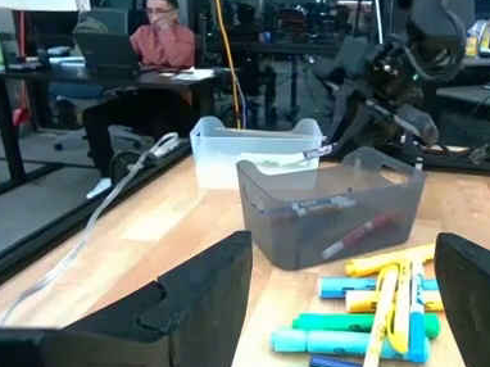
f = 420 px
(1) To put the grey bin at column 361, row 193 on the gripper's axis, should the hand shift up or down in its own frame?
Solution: down
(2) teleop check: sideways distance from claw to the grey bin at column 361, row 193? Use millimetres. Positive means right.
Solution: 45
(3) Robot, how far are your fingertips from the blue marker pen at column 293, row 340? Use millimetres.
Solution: 233
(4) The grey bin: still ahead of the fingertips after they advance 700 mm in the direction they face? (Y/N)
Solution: N
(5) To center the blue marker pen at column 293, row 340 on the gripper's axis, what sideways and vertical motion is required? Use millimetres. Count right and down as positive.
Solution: (-21, 170)
